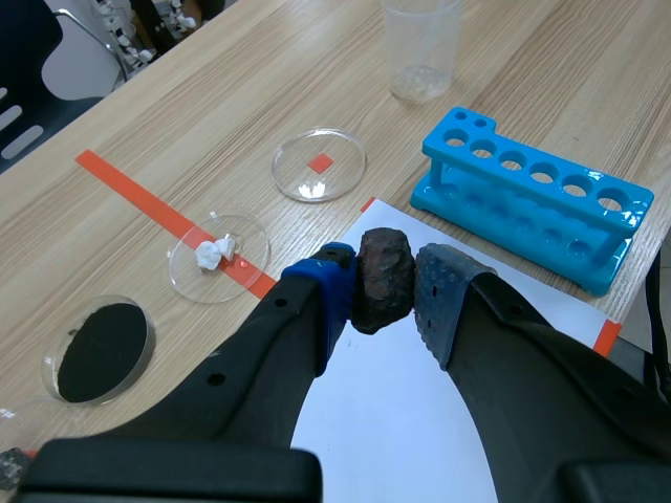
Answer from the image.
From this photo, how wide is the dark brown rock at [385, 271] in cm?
2.0 centimetres
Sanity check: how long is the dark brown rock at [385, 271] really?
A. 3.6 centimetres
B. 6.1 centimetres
A
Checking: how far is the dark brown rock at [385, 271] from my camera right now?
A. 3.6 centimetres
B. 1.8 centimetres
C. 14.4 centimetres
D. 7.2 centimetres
C
